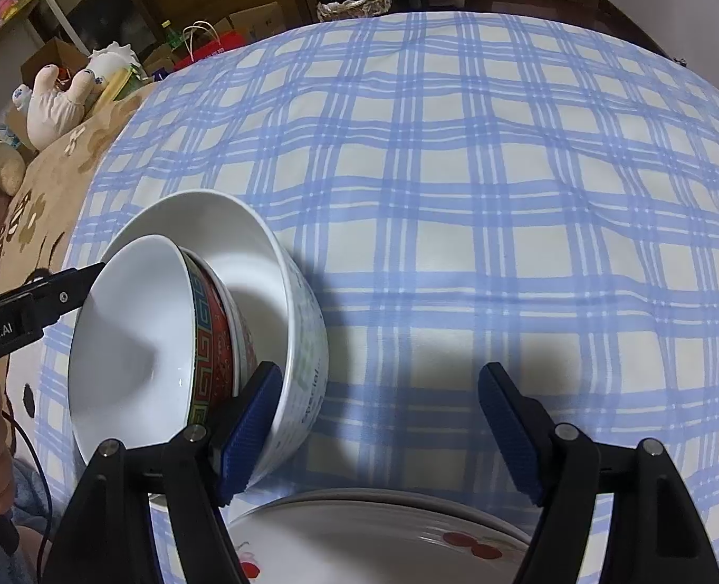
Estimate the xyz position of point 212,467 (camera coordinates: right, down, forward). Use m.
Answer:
(-0.038, 0.044, 0.068)

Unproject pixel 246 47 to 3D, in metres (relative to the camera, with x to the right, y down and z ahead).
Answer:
(-0.148, -0.301, 0.304)

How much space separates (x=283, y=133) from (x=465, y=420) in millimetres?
218

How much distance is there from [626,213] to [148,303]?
264 mm

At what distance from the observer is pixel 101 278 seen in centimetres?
12.4

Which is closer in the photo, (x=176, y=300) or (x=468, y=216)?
(x=176, y=300)

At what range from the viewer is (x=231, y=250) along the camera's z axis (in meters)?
0.172

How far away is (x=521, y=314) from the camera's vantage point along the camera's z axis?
0.136 meters

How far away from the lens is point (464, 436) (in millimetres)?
130

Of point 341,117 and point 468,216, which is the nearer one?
point 468,216

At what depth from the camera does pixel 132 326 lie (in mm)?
139

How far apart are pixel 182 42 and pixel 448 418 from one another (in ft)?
3.847

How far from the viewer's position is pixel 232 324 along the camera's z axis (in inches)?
4.64

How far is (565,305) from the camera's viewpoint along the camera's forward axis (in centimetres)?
13.1

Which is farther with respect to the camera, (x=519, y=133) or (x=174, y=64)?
(x=174, y=64)

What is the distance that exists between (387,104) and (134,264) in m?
0.190

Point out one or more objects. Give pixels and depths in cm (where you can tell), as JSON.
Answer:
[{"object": "plaid cloth", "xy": [488, 195], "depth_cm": 16.2}, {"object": "nested bowls", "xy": [182, 343], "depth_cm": 14.2}, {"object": "cherry plate", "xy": [382, 554]}]

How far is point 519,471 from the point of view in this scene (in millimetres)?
71
